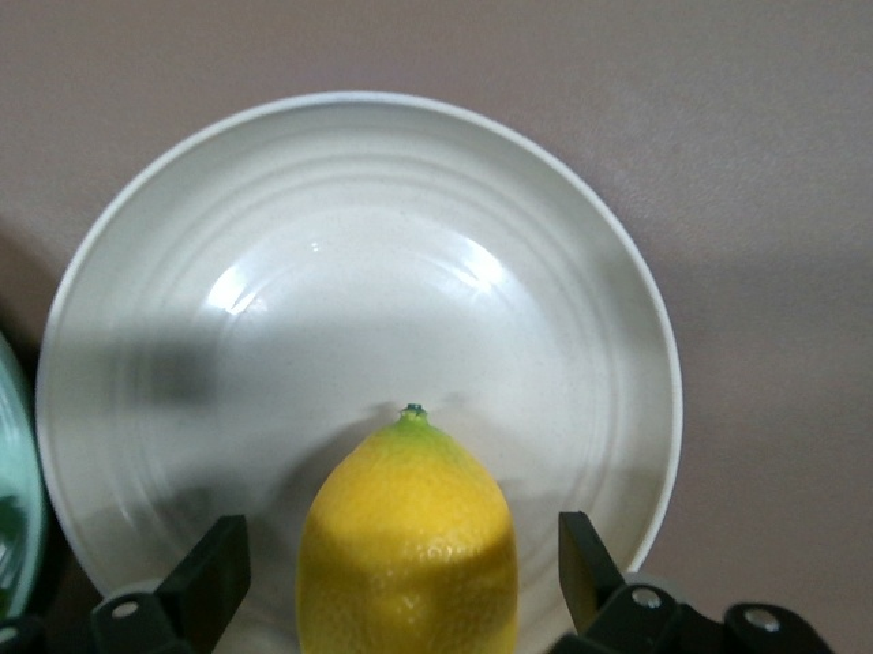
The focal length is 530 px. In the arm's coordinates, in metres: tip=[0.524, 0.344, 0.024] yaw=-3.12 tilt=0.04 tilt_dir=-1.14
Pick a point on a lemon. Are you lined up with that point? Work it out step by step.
Lemon: pixel (408, 538)
Spot straight below the gripper: (405, 521)
Offset right in the image: about 0.004 m
Offset up in the image: about 0.014 m (as if seen from straight overhead; perspective puts the point's pixel below the landing spot)
Image right, in the arm's axes = (cos(yaw), sin(yaw)) = (cos(-3.12), sin(-3.12)) = (-1.000, -0.022)
Image up, in the arm's axes = (-sin(yaw), cos(yaw)) = (0.022, -1.000)
Move = offset right * image right + offset up * image up = 0.004 * (-1.000, -0.022) + 0.014 * (0.022, -1.000) = (-0.004, -0.014) m
Target = tip + move = (0.524, 0.344) + (-0.004, -0.014) = (0.520, 0.330) m
Distance to move = sqrt((-0.004)^2 + (-0.014)^2) = 0.015 m
Lined up (within 0.02 m)? 0.015 < 0.02, so yes
